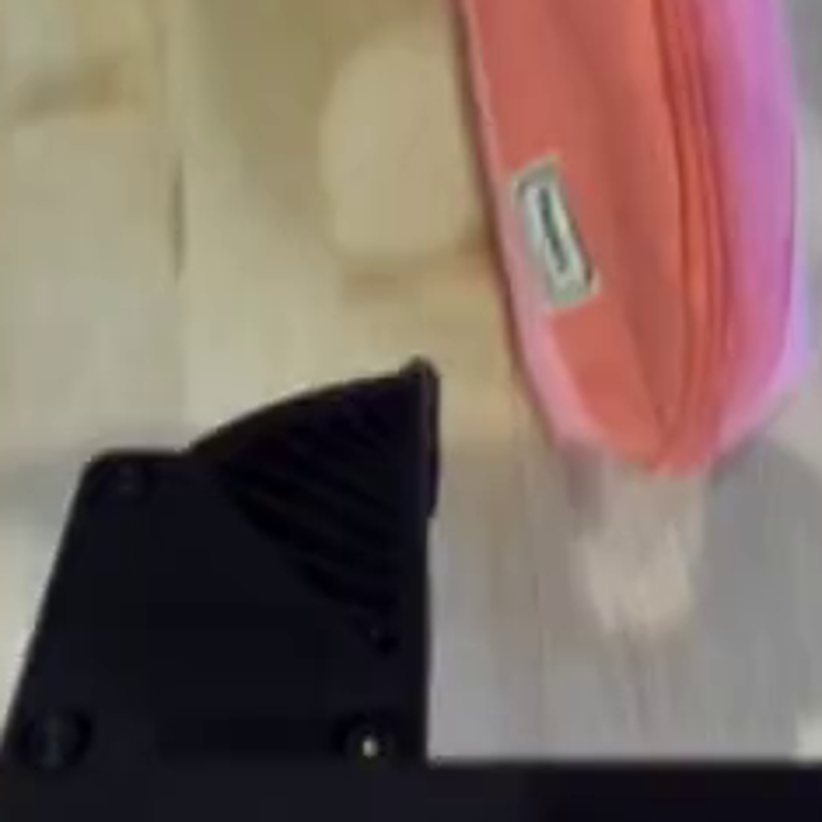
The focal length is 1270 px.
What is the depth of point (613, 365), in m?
0.329
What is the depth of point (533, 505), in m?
0.353
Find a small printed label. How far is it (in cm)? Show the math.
Location: (550, 225)
Edges: (530, 169), (575, 302)
Apparent span = √((575 − 530)² + (302 − 169)²) = 140 px
Real span ≈ 3.6 cm
Depth = focal length × real span / apparent span = 1270 × 3.6 / 140 = 32.7 cm
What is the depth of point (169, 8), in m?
0.373
